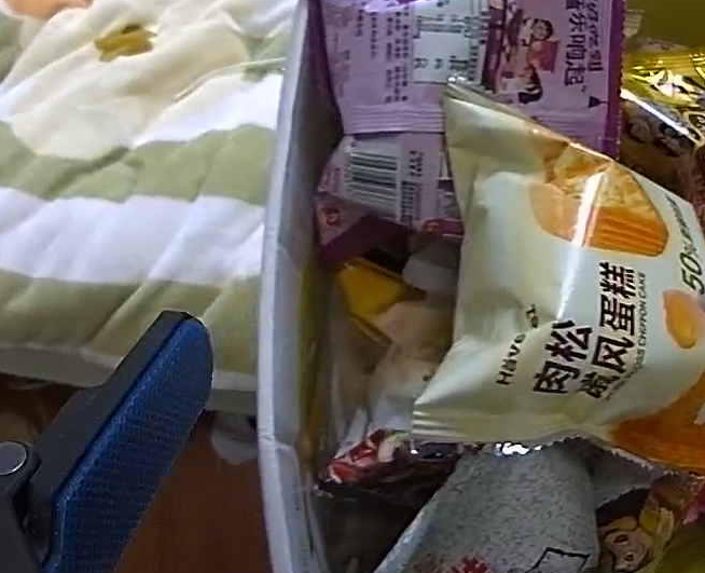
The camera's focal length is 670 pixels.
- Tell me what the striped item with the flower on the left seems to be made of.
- It seems to be made of soft, quilted fabric.
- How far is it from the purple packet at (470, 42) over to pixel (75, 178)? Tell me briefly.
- Close to 399 millimeters.
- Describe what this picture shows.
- A gripper jaw with a blue pad is beside an open container full of packaged snacks, with a green and white striped, quilted fabric item on the left.
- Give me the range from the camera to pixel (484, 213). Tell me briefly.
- Somewhere near 161 millimeters.
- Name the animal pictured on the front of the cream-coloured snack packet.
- The cream-coloured packet doesn't show an animal; it pictures pieces of cake.
